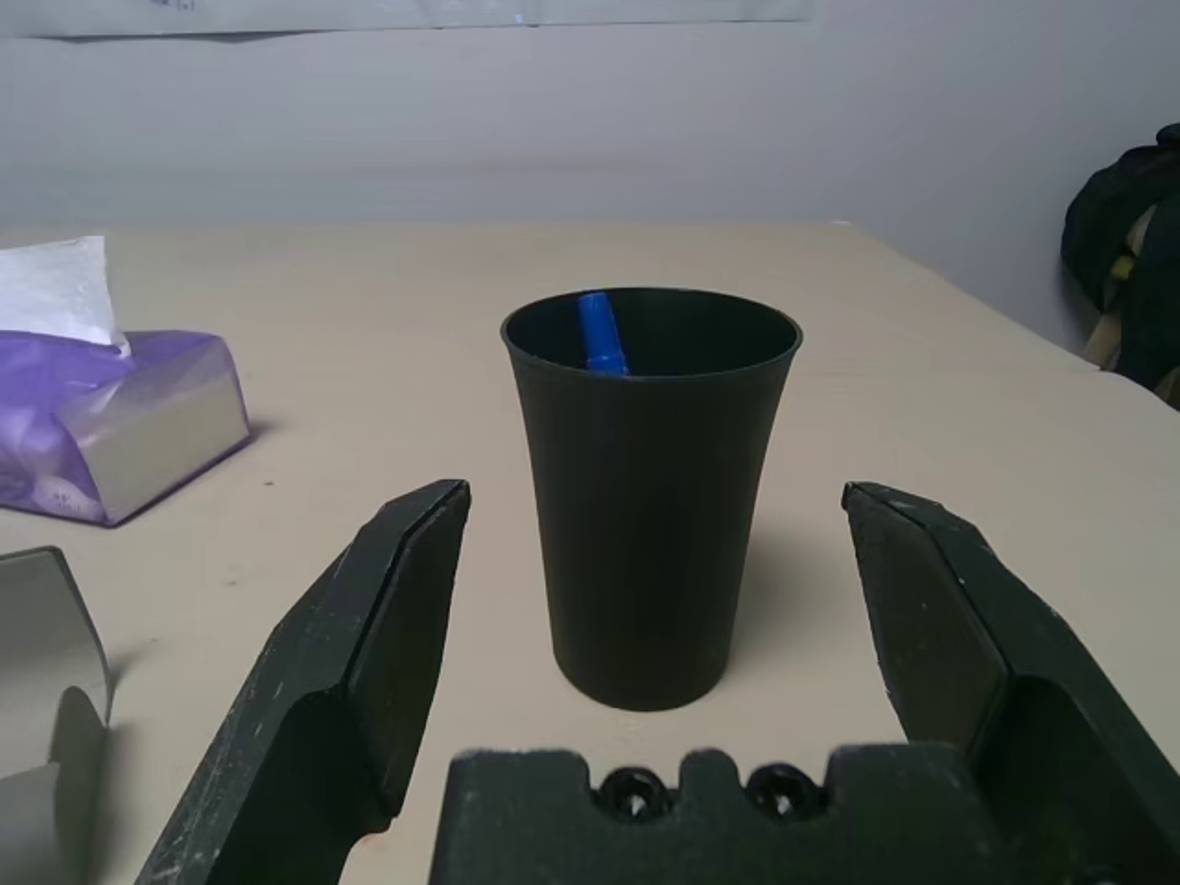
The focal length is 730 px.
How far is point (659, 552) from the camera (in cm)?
19.5
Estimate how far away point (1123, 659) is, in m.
0.238
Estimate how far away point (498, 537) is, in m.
0.310
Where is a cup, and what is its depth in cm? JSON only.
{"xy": [649, 498], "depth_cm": 18.6}
